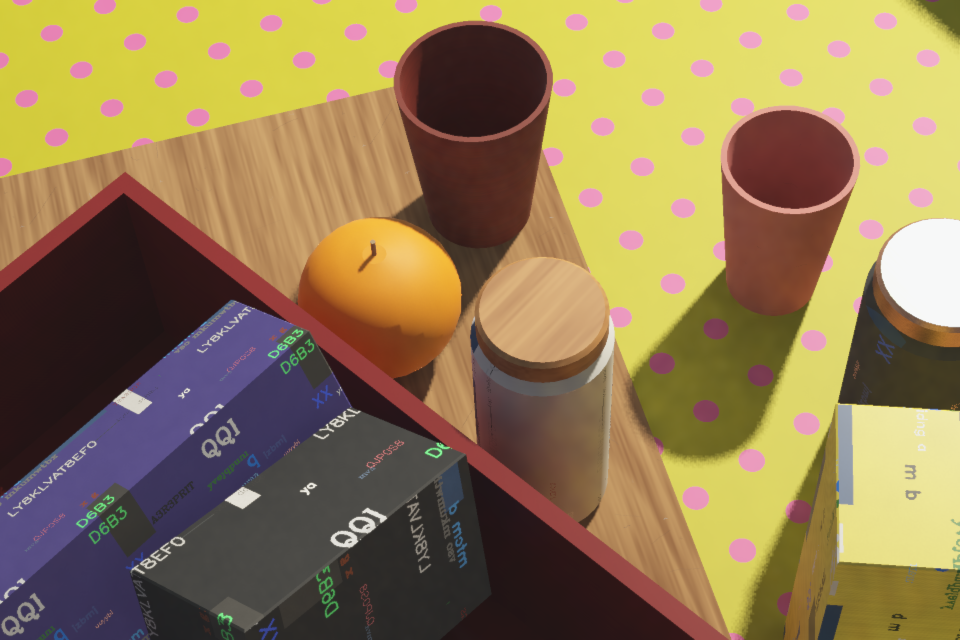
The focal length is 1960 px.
<question>What's the length of the vector from the cup at (475, 101) to the box at (328, 546)?
A: 523 mm
B: 362 mm</question>
<answer>B</answer>
<question>Give an estimate of the distance between the jar at (545, 378) and the spot at pixel (426, 293).
A: 241 mm
B: 135 mm</question>
<answer>B</answer>
<question>If I drew a straight line from the spot at pixel (307, 83) to the spot at pixel (542, 389), how long would it be?
A: 634 mm
B: 345 mm</question>
<answer>B</answer>
<question>Checking: how far is the spot at pixel (307, 83) from my camera right now?
A: 1115 mm
B: 1919 mm</question>
<answer>A</answer>
